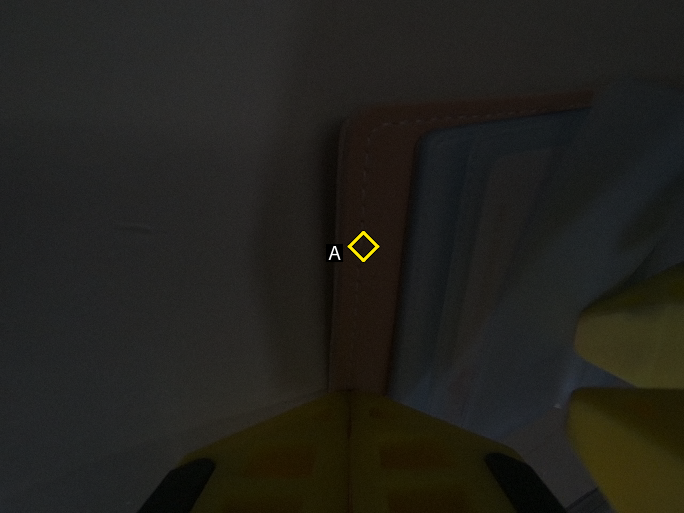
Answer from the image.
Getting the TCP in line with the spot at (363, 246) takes 2mm to the right and 42mm up.
